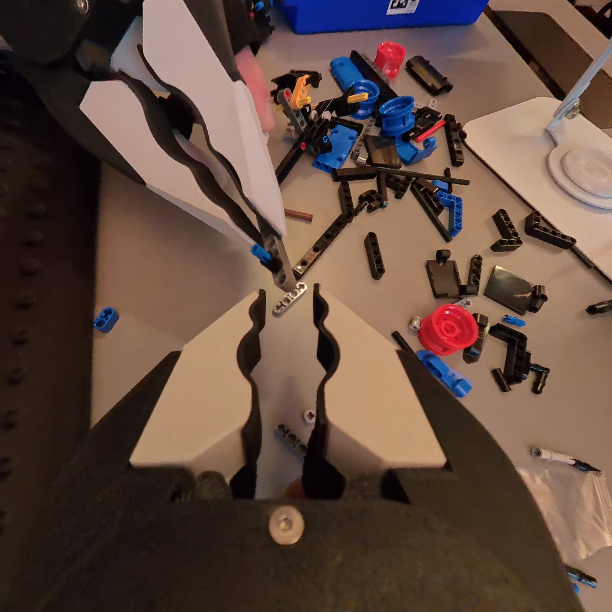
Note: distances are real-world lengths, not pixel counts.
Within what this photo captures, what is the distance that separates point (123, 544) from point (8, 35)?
0.193 metres

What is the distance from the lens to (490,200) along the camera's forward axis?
0.289m

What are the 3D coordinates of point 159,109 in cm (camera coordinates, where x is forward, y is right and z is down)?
(13.8, -6.9, -9.0)

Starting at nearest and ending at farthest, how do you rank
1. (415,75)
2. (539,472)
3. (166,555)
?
(166,555) < (539,472) < (415,75)

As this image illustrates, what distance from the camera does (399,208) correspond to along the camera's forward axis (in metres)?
0.267

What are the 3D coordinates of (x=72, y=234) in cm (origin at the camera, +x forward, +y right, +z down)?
(18.8, -15.4, -4.7)

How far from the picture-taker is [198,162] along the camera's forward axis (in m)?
0.142

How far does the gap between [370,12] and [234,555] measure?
1.684 feet

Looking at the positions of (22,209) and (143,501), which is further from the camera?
(22,209)

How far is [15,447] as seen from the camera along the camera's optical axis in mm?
129

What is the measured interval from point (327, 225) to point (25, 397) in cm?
22.1

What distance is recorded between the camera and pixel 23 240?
17.5 cm

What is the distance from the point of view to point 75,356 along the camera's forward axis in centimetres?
15.8

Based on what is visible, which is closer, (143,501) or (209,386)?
(143,501)

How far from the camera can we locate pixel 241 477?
157 mm

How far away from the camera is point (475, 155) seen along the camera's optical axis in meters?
0.314

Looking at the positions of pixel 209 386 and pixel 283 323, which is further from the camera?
pixel 283 323

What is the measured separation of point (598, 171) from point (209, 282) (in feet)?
1.251

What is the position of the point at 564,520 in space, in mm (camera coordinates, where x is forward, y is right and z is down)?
(172, 146, 123)

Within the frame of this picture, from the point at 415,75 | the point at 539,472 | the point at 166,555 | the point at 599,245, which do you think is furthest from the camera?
the point at 415,75

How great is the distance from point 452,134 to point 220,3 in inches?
10.53

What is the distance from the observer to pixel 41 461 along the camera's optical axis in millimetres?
130

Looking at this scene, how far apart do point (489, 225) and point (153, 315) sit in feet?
0.933
